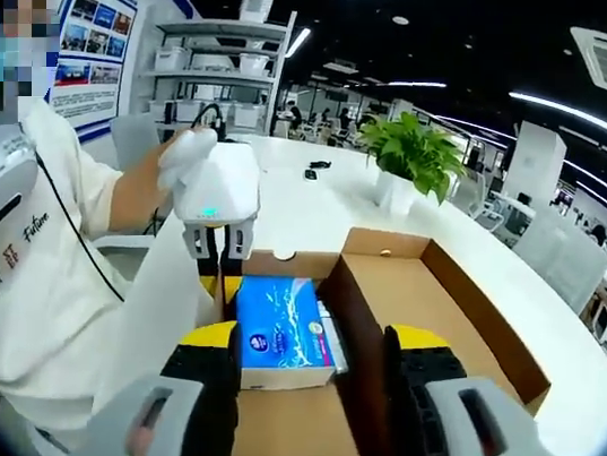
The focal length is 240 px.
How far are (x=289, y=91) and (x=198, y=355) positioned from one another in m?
5.730

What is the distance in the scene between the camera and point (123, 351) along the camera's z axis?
19.8 cm

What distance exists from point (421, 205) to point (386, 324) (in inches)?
32.86

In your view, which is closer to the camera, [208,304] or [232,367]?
[232,367]

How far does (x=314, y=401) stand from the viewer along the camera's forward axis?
212mm

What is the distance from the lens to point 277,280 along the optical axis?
297 millimetres

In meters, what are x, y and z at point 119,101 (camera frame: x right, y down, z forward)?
(-1.731, -1.164, 1.489)

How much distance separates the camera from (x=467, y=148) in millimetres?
4112

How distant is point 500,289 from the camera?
18.16 inches

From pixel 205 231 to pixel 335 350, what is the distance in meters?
0.195

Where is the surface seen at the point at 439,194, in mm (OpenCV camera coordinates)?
(422, -102, 652)

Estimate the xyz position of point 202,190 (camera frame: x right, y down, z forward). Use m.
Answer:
(-0.076, -0.028, 0.167)

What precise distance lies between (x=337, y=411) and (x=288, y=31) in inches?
98.40

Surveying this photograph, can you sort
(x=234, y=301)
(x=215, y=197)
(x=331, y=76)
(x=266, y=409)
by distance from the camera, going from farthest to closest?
(x=331, y=76) > (x=234, y=301) > (x=266, y=409) > (x=215, y=197)

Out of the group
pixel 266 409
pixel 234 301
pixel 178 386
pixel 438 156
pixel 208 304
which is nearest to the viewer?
pixel 178 386

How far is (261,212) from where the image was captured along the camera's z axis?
22.85 inches

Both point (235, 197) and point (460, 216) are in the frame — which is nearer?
point (235, 197)

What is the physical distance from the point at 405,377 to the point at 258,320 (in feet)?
0.633

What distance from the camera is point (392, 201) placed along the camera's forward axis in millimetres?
729

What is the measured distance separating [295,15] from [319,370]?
2.516 metres

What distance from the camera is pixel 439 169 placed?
24.46 inches

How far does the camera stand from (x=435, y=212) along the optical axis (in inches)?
34.94

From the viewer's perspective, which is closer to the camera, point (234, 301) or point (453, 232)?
point (234, 301)
